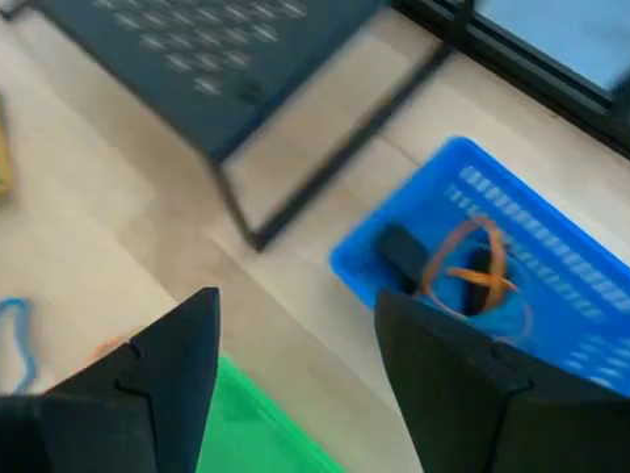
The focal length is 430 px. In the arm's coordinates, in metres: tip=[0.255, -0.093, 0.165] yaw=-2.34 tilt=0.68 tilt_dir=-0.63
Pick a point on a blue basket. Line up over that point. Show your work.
Blue basket: pixel (515, 281)
Spot straight below the gripper: (309, 346)
Error right in the picture ≈ 0.129 m
Error up in the picture ≈ 0.038 m
Picture right, in the arm's axes = (cos(yaw), sin(yaw)) = (cos(-2.34), sin(-2.34)) = (-0.696, -0.718)
Picture up, in the arm's axes = (-sin(yaw), cos(yaw)) = (0.718, -0.696)
Move = error right * picture right + error up * picture up = 0.129 * (-0.696, -0.718) + 0.038 * (0.718, -0.696) = (-0.062, -0.119) m
New position = tip + move = (0.255, -0.093) + (-0.062, -0.119) = (0.193, -0.212) m
Distance to move = sqrt((-0.062)^2 + (-0.119)^2) = 0.134 m
Lined up before the move (within 0.02 m)? 0.134 >= 0.02, so no
